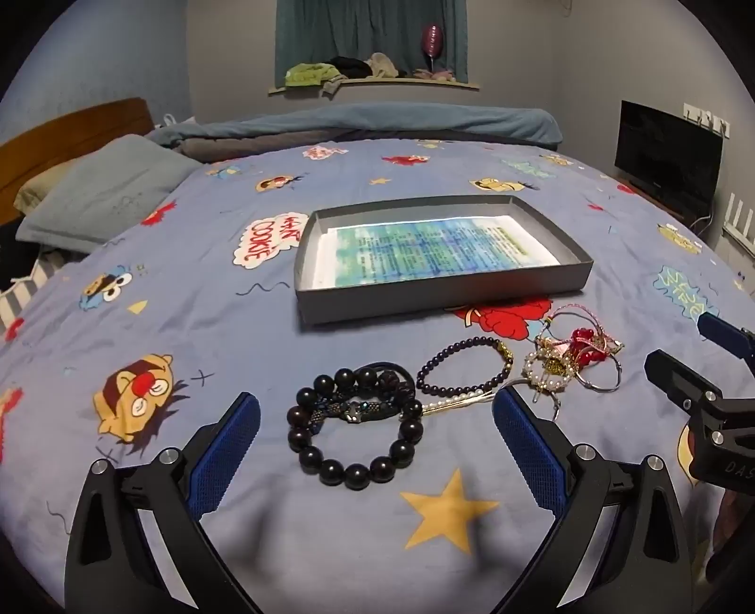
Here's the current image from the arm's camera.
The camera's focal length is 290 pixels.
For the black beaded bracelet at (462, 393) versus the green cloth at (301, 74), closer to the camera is the black beaded bracelet.
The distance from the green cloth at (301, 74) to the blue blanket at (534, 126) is 164.7 centimeters.
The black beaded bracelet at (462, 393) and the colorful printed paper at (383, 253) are 19.7 centimeters apart.
